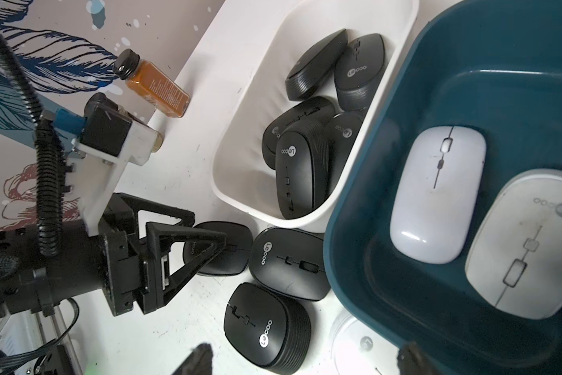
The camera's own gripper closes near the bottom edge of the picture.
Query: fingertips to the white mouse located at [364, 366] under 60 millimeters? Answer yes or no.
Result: no
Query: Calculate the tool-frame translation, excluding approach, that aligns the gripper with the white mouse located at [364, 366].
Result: right: 41 millimeters / down: 93 millimeters
